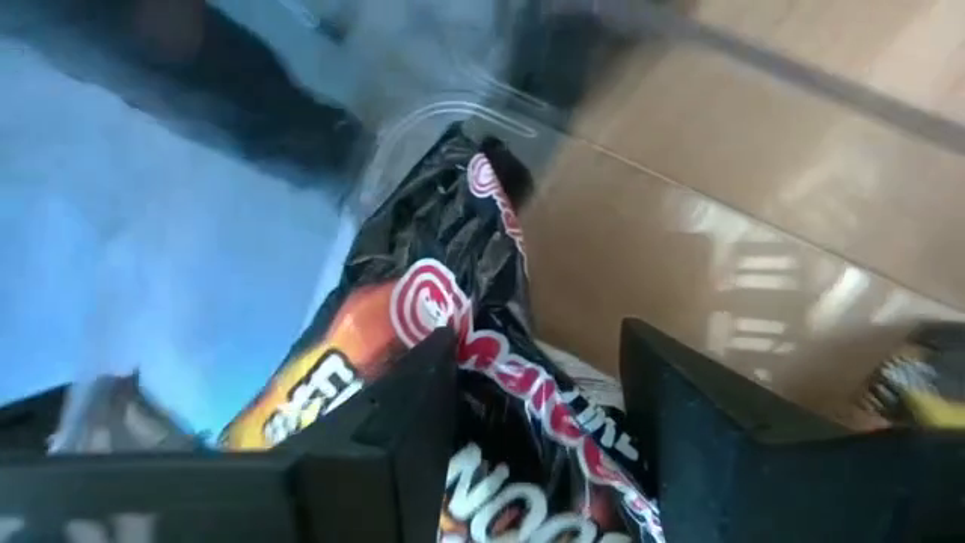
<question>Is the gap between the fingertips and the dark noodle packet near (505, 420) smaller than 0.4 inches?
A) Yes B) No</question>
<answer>B) No</answer>
